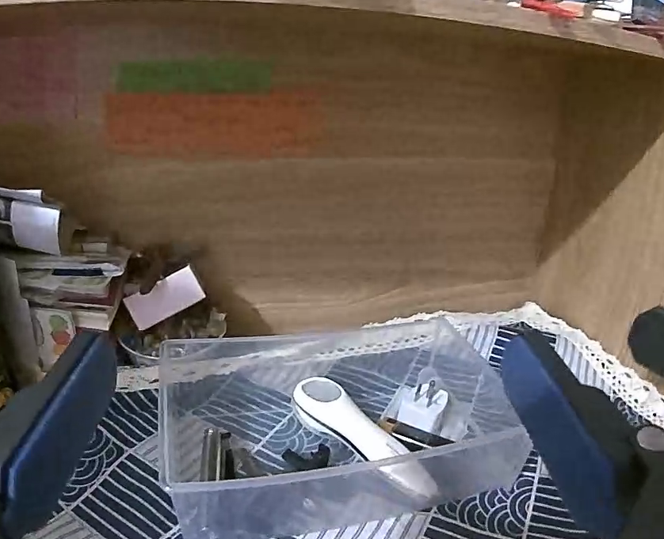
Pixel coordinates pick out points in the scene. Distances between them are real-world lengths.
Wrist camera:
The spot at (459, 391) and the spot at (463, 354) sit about 38 millimetres from each other.
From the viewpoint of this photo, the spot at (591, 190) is 511 millimetres away.
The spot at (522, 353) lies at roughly 109 millimetres from the camera.
